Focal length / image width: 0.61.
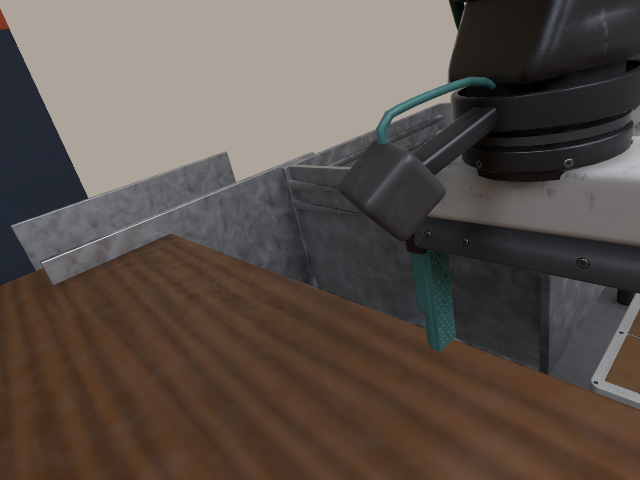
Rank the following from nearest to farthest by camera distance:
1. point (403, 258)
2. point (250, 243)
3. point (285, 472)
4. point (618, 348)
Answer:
point (285, 472) → point (618, 348) → point (403, 258) → point (250, 243)

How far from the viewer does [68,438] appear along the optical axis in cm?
53.9

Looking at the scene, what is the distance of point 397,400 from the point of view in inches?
18.95

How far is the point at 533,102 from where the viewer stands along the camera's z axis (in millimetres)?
137

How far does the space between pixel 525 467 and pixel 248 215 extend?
1202mm

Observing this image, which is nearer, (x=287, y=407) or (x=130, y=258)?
(x=287, y=407)

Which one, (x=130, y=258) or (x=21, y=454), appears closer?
(x=21, y=454)

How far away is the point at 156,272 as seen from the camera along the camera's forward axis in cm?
99.9

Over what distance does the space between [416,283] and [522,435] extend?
276mm

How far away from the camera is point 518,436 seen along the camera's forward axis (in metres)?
0.408

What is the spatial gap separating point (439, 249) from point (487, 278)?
925mm

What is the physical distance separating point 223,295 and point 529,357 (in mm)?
816

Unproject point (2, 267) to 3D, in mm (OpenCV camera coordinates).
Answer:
(-1622, 141, 2033)

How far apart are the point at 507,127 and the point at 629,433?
0.406 meters

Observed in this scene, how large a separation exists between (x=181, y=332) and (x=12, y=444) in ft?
0.886

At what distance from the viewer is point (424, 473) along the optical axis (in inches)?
15.49

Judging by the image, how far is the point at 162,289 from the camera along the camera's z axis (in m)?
0.902

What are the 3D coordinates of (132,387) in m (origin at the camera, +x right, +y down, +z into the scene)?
(-0.287, 0.226, 0.609)

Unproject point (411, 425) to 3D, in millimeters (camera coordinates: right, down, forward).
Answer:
(103, 208, 446)

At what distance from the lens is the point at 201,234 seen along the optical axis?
52.57 inches

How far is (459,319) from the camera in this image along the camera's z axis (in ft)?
3.867

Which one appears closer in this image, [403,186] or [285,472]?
[403,186]

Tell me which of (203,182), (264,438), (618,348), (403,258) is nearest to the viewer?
(264,438)
